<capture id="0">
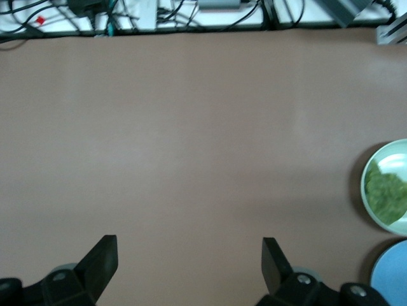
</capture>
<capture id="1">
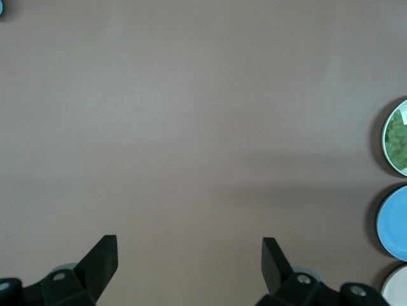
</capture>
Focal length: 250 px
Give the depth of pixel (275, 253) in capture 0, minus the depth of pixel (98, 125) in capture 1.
-18.2 inches
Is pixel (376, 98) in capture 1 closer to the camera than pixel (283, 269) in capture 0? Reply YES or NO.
NO
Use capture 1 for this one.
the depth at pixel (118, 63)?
22.7 inches
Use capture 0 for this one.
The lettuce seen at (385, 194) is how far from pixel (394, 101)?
8.0 inches
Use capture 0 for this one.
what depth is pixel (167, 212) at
21.0 inches
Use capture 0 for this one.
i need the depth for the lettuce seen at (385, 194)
20.0 inches
